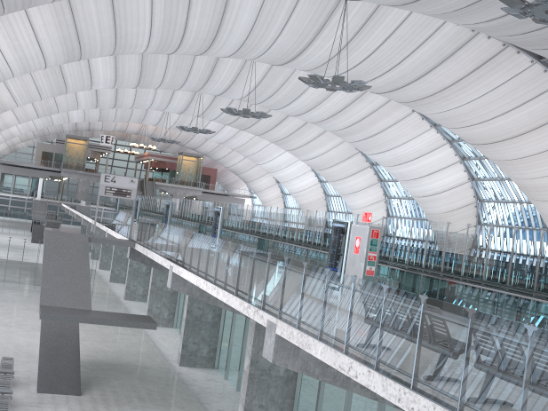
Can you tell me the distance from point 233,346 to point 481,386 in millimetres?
24628

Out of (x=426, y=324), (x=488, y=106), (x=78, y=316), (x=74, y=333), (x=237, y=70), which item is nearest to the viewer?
(x=426, y=324)

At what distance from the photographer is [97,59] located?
198 ft

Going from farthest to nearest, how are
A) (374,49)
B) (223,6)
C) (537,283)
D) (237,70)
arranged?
(237,70)
(374,49)
(223,6)
(537,283)

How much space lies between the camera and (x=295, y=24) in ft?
151

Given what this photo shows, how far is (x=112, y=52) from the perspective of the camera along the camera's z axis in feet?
158

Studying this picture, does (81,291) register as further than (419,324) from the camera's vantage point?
Yes

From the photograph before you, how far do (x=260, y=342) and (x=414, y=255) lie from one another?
17.7 feet

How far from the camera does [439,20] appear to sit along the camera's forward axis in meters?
45.6

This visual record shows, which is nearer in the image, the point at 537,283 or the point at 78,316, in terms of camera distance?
the point at 537,283

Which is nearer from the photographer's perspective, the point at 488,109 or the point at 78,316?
the point at 78,316

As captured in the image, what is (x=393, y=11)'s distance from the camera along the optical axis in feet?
148

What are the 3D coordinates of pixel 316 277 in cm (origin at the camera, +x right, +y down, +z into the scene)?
(64, 109, 1199)

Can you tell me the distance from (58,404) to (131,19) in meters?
25.6

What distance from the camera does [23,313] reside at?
132ft

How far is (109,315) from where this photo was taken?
2485 cm

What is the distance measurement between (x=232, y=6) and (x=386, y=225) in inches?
936

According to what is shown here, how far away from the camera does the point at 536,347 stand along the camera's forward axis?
22.6 ft

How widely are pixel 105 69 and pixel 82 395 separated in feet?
134

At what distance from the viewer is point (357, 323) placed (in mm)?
10384

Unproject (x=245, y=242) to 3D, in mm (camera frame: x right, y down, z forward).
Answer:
(-1207, 1575, 33191)

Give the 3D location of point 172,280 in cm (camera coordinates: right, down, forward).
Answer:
(-298, 222, 2305)

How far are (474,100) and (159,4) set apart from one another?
21519mm
